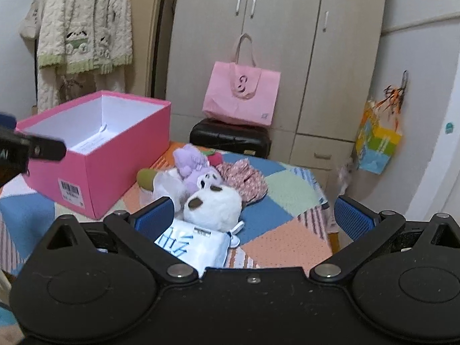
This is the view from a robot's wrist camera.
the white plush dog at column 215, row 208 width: 7.2 cm
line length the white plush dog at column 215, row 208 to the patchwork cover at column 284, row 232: 12.6 cm
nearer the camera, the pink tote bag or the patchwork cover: The patchwork cover
